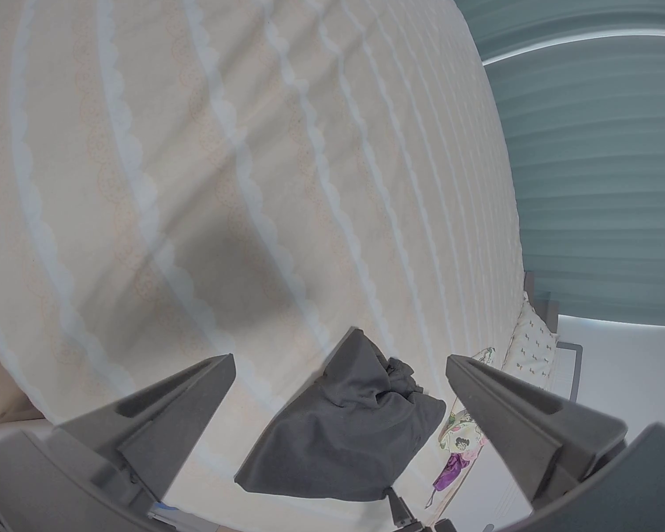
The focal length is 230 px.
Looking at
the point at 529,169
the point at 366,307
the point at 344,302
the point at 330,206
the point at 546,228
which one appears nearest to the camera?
the point at 330,206

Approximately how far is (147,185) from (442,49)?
686 millimetres

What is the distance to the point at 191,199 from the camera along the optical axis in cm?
14.2

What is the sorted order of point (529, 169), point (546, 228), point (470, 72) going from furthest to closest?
point (546, 228) → point (529, 169) → point (470, 72)

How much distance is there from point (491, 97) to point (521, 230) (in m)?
0.944

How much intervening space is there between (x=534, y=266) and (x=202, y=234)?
6.397ft

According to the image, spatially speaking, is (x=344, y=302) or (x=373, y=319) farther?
(x=373, y=319)

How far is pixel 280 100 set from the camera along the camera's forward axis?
0.173 metres

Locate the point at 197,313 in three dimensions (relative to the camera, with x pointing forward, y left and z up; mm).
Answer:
(152, 98, -35)

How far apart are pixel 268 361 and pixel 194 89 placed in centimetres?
23.1

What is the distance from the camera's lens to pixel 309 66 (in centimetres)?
18.4

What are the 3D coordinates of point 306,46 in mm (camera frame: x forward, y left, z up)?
(178, 29, 229)

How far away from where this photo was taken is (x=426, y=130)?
12.95 inches

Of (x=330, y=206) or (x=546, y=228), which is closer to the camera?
(x=330, y=206)

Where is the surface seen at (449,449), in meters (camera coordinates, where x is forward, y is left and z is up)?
(0.479, -0.310, -0.502)

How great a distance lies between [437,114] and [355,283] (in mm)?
366

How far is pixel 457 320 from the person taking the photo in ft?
1.469

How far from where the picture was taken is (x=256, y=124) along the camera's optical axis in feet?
0.538

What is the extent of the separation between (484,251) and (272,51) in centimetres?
64.0

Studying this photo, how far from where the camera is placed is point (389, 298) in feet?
0.948

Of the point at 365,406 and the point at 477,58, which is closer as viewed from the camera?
the point at 365,406

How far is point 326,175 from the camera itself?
0.213 metres

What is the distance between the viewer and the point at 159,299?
134mm
